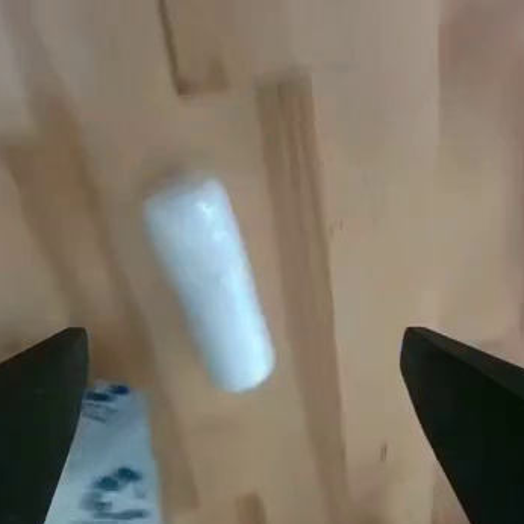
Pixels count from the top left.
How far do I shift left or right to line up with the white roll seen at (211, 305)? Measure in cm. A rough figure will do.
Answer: 1cm to the left
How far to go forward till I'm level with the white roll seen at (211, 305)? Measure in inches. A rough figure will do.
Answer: 2in
